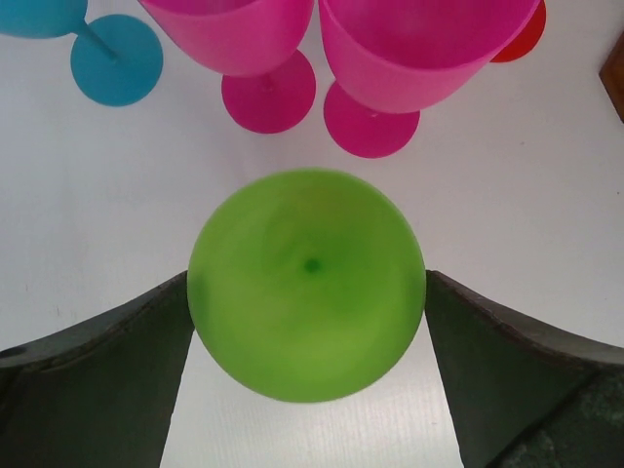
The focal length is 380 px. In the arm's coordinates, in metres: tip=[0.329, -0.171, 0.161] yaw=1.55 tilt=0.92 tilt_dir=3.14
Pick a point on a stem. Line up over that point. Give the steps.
Stem: pixel (104, 48)
Where the gripper would land: (309, 281)
Error right in the picture ~ -0.157 m
Error up in the picture ~ 0.166 m
Picture right, in the arm's axes = (cos(yaw), sin(yaw)) = (cos(1.55), sin(1.55)) = (0.021, 1.000)
Picture up, in the arm's axes = (-sin(yaw), cos(yaw)) = (-1.000, 0.021)
Move = error right * picture right + error up * picture up = -0.157 * (0.021, 1.000) + 0.166 * (-1.000, 0.021) = (-0.169, -0.154) m
New position = tip + move = (0.329, -0.171) + (-0.169, -0.154) = (0.160, -0.325) m
Length of the move = sqrt((-0.169)**2 + (-0.154)**2) = 0.229 m
Lined up before the move (within 0.02 m)? 0.229 >= 0.02, so no
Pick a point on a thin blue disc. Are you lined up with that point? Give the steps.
Thin blue disc: pixel (118, 82)
Where the gripper would land: (309, 281)
Error right in the picture ~ -0.158 m
Error up in the picture ~ 0.149 m
Picture right, in the arm's axes = (cos(yaw), sin(yaw)) = (cos(1.55), sin(1.55)) = (0.021, 1.000)
Picture up, in the arm's axes = (-sin(yaw), cos(yaw)) = (-1.000, 0.021)
Move = error right * picture right + error up * picture up = -0.158 * (0.021, 1.000) + 0.149 * (-1.000, 0.021) = (-0.152, -0.155) m
New position = tip + move = (0.329, -0.171) + (-0.152, -0.155) = (0.177, -0.326) m
Length of the move = sqrt((-0.152)**2 + (-0.155)**2) = 0.217 m
Lined up (within 0.02 m)? 0.217 >= 0.02, so no
